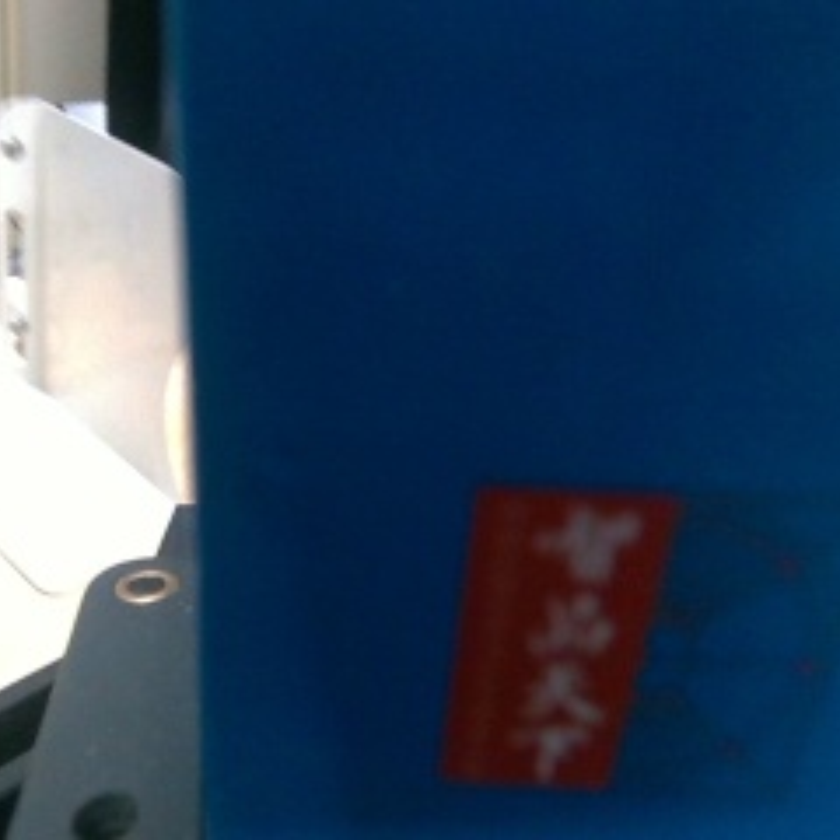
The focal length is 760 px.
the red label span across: 0.5 inches
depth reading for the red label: 1.9 inches
